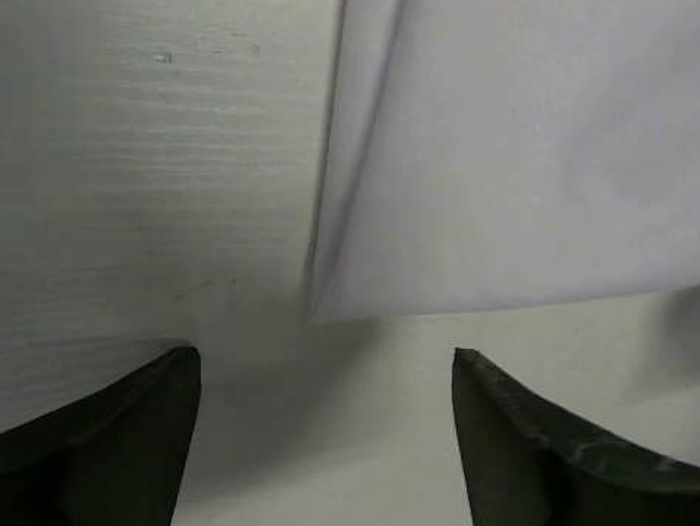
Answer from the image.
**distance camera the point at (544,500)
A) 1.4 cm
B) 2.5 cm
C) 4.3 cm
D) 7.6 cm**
D)

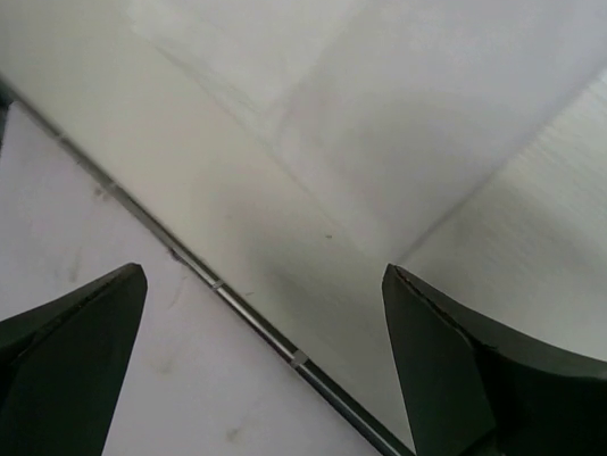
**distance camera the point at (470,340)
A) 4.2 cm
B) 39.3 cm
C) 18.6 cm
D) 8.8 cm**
D)

